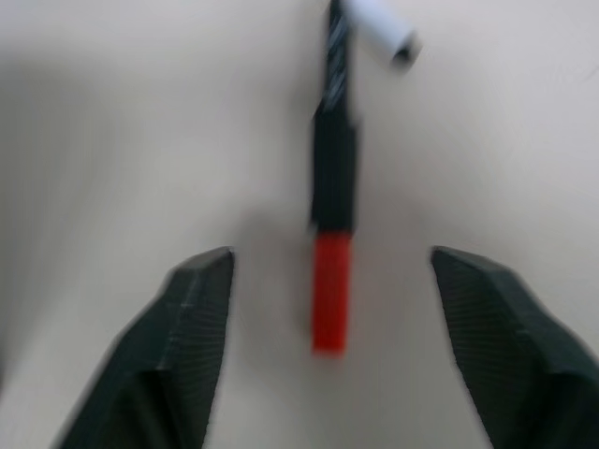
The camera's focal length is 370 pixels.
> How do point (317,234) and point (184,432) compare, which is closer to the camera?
point (184,432)
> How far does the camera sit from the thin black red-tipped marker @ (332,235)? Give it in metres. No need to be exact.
0.12 m
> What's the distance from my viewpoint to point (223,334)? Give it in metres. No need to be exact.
0.09 m
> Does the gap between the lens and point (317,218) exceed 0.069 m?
yes
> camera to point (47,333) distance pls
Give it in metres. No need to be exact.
0.11 m
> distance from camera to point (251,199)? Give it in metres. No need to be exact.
0.12 m
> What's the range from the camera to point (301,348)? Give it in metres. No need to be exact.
0.11 m
